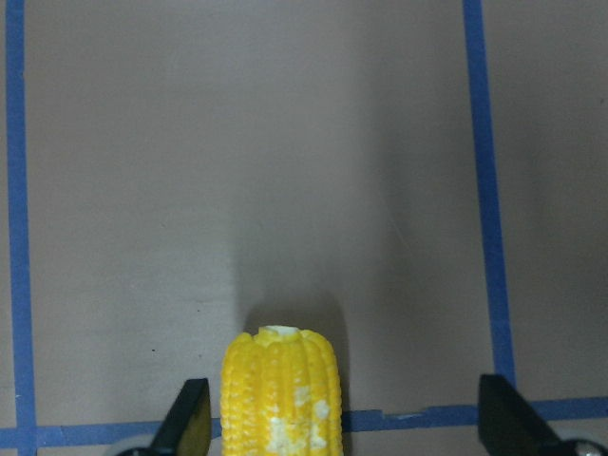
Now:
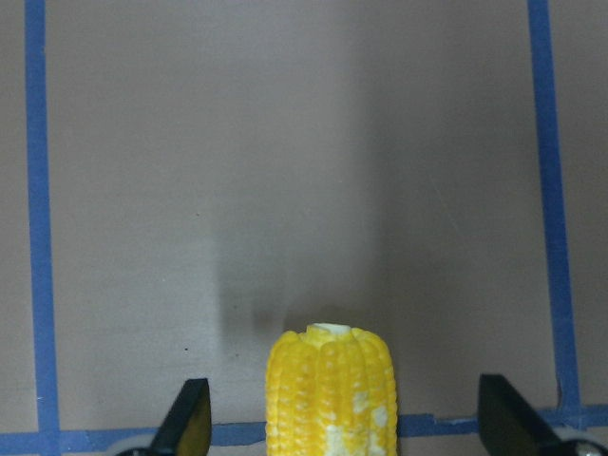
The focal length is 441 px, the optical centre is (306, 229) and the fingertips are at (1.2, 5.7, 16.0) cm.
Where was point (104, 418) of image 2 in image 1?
[77, 414]
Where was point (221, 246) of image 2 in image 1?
[185, 255]
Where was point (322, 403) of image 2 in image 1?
[267, 397]
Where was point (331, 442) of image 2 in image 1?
[274, 432]
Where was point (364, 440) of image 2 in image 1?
[305, 431]
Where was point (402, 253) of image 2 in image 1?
[352, 259]
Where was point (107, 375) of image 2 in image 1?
[80, 374]
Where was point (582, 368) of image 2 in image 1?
[520, 367]
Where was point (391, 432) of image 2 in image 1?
[334, 425]
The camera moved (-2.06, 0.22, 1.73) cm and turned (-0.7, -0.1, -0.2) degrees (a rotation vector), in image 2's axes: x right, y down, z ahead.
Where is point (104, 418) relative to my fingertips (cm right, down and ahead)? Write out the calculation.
In image 1: (77, 414)
Lens distortion: small
Without the rotation = (77, 414) rotated by (0.7, 0.1, 0.2) degrees = (78, 407)
Parallax in x = 78 - 104 = -26 px
Pixels from centre = 78 - 306 = -228 px
Depth = (focal length * move right - pixels from centre * move ahead) / parallax = (441 * (-2.06) - (-228) * 1.73) / (-26) = (-908.46 - (-394.44)) / (-26) = -514.02 / (-26) = 19.8 cm
Right of the camera = (x - centre x) * depth / focal length = (104 - 306) * 19.8 / 441 = -9.1 cm
Down from the camera = (y - centre y) * depth / focal length = (418 - 229) * 19.8 / 441 = 8.5 cm
From the fingertips = (right, down, depth) - fingertips = (-9.1, 8.5, 19.8) - (1.2, 5.7, 16.0) = (-10.3, 2.8, 3.8) cm
Between the fingers? no
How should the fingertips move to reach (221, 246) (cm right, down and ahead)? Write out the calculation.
In image 1: (185, 255)
Lens distortion: small
Without the rotation = (185, 255) rotated by (0.7, 0.1, 0.2) degrees = (186, 249)
Parallax in x = 186 - 221 = -35 px
Pixels from centre = 186 - 306 = -120 px
Depth = (focal length * move right - pixels from centre * move ahead) / parallax = (441 * (-2.06) - (-120) * 1.73) / (-35) = (-908.46 - (-207.6)) / (-35) = -700.86 / (-35) = 20.0 cm
Right of the camera = (x - centre x) * depth / focal length = (221 - 306) * 20.0 / 441 = -3.9 cm
Down from the camera = (y - centre y) * depth / focal length = (246 - 229) * 20.0 / 441 = 0.8 cm
From the fingertips = (right, down, depth) - fingertips = (-3.9, 0.8, 20.0) - (1.2, 5.7, 16.0) = (-5.1, -4.9, 4.0) cm
Between the fingers? no
